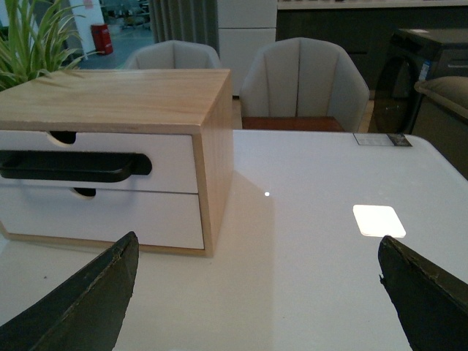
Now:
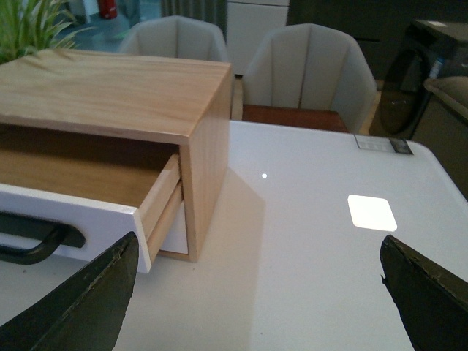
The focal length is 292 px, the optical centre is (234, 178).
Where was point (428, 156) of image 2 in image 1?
[427, 146]
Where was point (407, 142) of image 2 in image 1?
[405, 135]
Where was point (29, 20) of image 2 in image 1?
[39, 47]
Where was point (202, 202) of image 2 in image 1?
[214, 195]
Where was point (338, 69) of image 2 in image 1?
[331, 76]
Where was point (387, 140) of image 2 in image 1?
[386, 135]
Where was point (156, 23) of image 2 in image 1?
[154, 48]
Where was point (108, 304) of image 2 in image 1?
on the gripper
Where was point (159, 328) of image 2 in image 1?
[182, 320]
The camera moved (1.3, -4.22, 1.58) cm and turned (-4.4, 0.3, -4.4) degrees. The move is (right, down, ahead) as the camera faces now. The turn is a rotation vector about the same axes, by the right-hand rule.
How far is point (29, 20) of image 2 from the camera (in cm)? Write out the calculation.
Match in image 1: (39, 47)
Lens distortion: small
Corrected for the turn = (39, 47) rotated by (4.4, -0.3, 4.4) degrees = (41, 3)
Disparity in y = 3 − 20 = -17 px
Pixels from centre = 3 − 178 = -175 px
Depth = (focal length × move down − pixels from centre × move ahead) / disparity = (292 × (-4.22) − (-175) × 1.58) / (-17) = (-1232.24 − (-276.5)) / (-17) = -955.74 / (-17) = 56.2 cm
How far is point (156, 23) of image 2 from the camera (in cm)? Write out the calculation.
Match in image 1: (154, 48)
Lens distortion: small
Corrected for the turn = (154, 48) rotated by (4.4, -0.3, 4.4) degrees = (161, 14)
Disparity in y = 14 − 23 = -9 px, too small to triangulate
Depth by eye ≈ 114.1 cm
